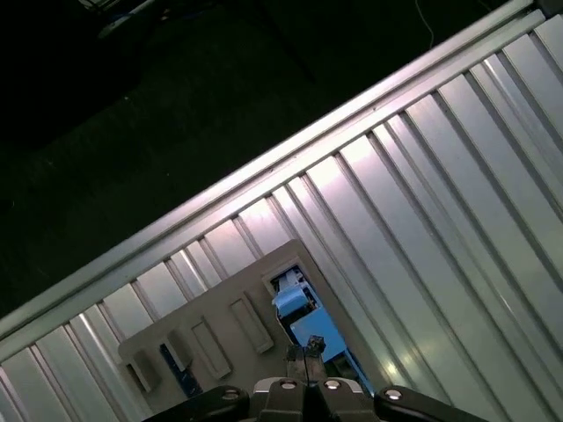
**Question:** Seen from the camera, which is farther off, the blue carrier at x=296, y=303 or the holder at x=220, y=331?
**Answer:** the holder

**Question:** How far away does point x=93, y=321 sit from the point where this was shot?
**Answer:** approx. 0.343 m

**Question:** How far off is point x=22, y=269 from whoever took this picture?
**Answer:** approx. 1.151 m

